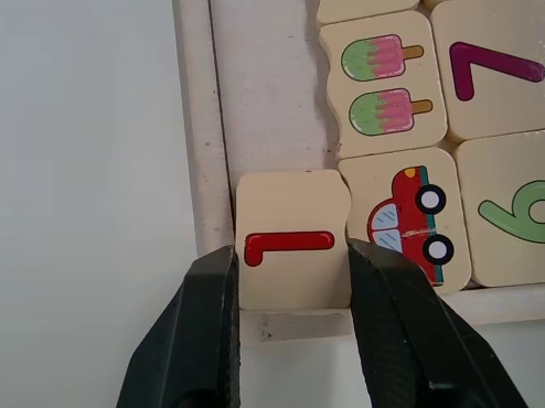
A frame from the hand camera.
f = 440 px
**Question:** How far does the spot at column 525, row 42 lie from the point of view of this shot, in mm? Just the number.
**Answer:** 112

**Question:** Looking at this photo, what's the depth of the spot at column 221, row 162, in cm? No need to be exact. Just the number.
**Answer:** 12

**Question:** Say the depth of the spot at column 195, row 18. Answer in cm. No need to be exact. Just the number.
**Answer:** 12

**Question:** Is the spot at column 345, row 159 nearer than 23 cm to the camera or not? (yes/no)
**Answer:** Yes

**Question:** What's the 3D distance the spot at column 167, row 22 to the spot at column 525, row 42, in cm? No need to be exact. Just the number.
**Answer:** 9

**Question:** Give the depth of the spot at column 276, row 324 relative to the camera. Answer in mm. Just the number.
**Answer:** 113

